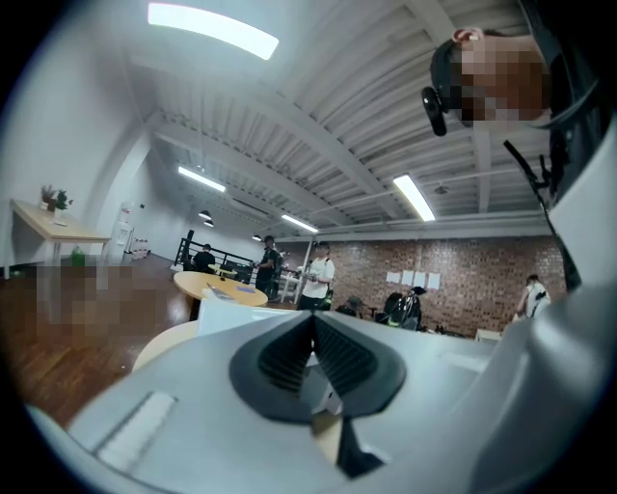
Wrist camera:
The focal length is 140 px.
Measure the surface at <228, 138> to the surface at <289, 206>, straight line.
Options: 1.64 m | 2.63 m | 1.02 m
2.63 m
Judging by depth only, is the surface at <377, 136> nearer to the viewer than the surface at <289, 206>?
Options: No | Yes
Yes
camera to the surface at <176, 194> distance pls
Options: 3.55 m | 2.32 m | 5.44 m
3.55 m
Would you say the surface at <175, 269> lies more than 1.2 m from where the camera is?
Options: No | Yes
Yes
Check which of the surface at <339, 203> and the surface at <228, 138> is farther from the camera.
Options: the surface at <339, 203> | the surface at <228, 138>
the surface at <339, 203>
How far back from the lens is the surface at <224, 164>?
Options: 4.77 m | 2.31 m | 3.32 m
2.31 m
